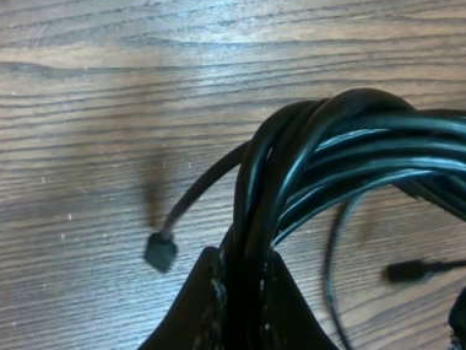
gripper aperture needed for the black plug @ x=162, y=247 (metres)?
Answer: 0.016m
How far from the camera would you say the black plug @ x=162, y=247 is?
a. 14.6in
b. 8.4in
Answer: b
